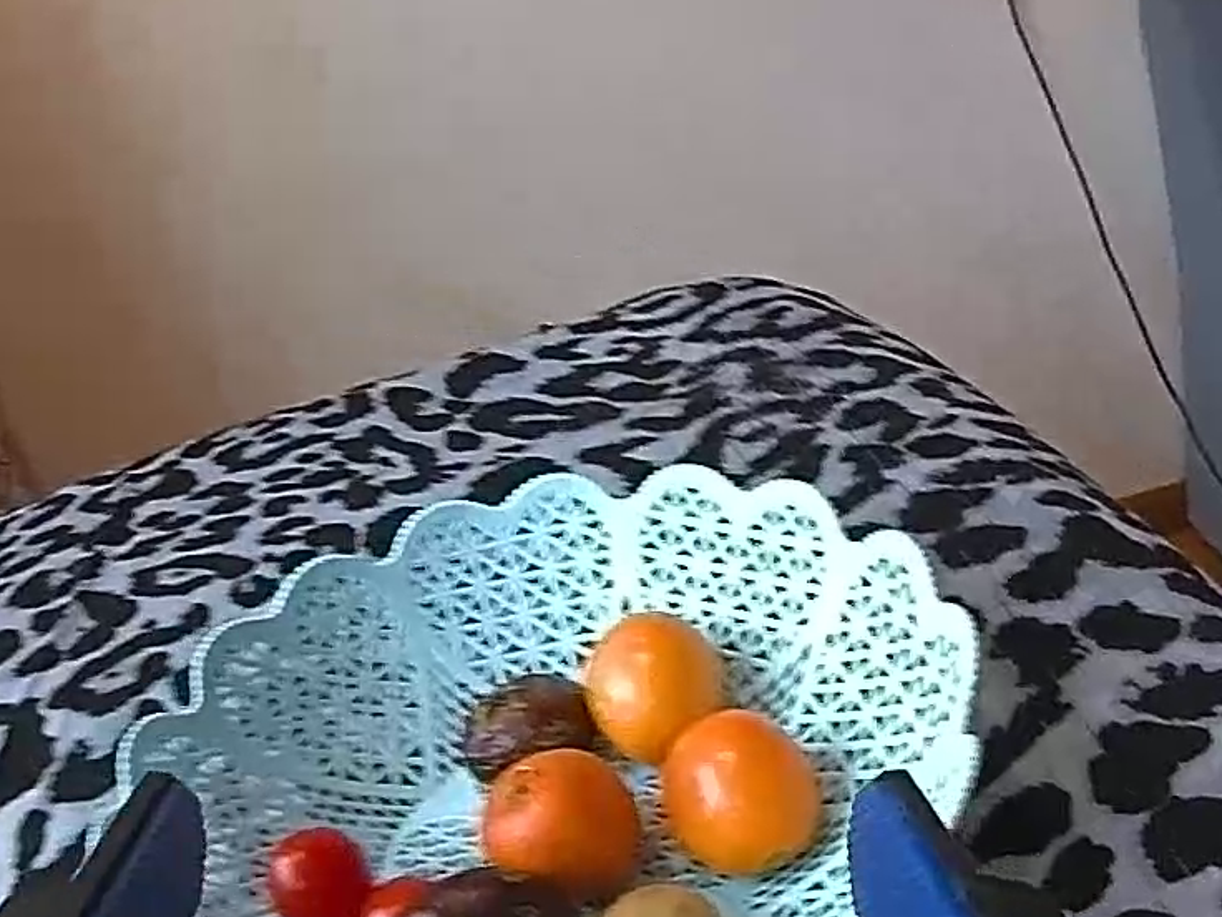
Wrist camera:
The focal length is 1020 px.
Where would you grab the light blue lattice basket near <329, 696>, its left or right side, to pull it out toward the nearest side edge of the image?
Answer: Left
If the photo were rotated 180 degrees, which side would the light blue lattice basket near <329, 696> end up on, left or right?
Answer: Right
